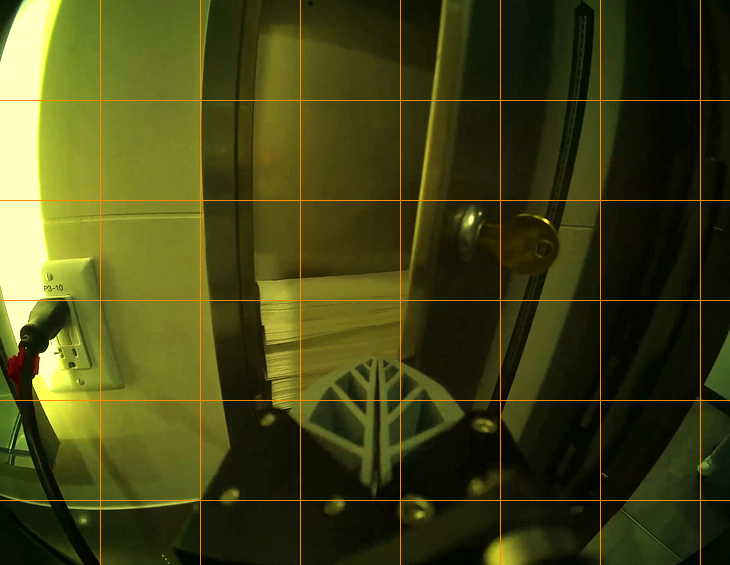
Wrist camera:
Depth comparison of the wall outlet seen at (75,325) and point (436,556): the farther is the wall outlet seen at (75,325).
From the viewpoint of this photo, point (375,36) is 0.302 meters away.
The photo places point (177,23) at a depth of 0.170 meters.
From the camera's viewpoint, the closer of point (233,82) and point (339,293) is point (233,82).
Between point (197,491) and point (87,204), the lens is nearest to point (87,204).
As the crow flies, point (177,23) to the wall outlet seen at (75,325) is 0.236 meters.
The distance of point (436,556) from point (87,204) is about 0.278 meters.
